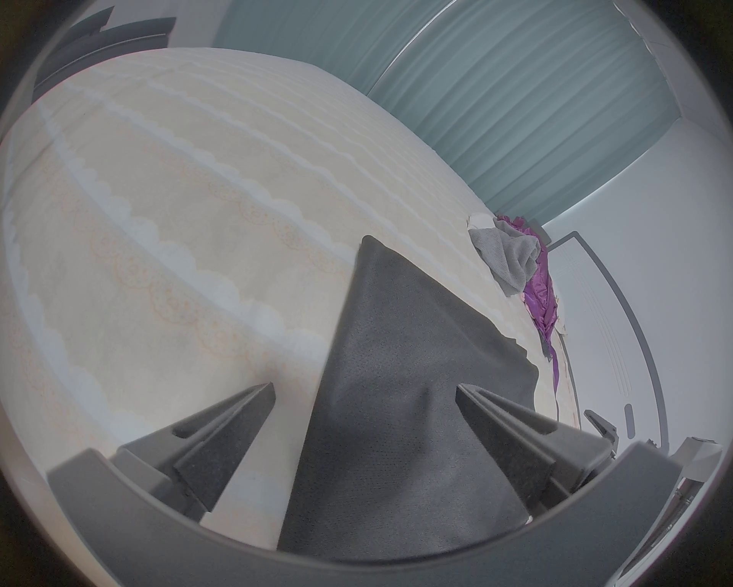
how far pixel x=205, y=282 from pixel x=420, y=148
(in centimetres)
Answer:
84.6
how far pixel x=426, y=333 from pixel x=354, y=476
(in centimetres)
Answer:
10.3
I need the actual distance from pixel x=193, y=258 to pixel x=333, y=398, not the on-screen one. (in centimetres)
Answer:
10.2
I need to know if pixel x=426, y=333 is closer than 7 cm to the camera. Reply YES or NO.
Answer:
NO
